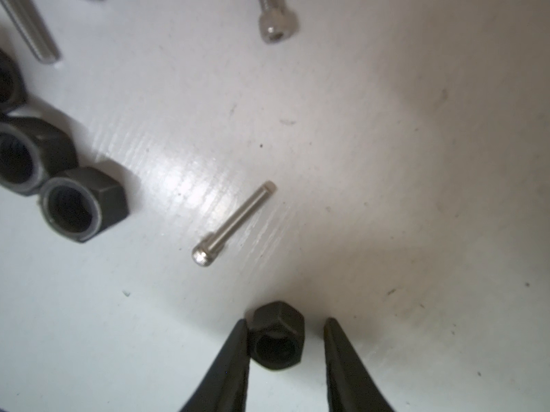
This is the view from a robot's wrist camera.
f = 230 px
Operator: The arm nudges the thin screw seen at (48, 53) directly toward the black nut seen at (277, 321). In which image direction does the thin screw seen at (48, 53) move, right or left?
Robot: Right
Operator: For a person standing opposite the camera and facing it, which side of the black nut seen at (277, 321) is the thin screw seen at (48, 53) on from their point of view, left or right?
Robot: Right
